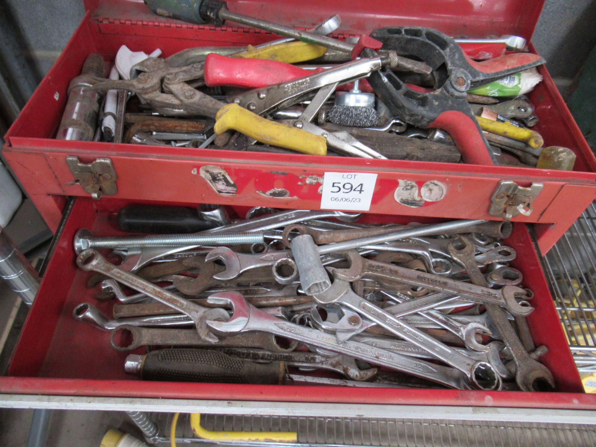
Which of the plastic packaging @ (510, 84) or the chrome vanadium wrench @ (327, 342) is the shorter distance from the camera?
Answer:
the chrome vanadium wrench
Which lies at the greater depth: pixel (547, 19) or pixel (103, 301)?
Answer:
pixel (547, 19)
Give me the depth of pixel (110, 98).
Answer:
47.7 cm
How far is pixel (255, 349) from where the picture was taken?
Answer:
42.1 cm
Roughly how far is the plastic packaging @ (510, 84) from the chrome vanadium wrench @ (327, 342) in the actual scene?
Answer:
31.7 cm
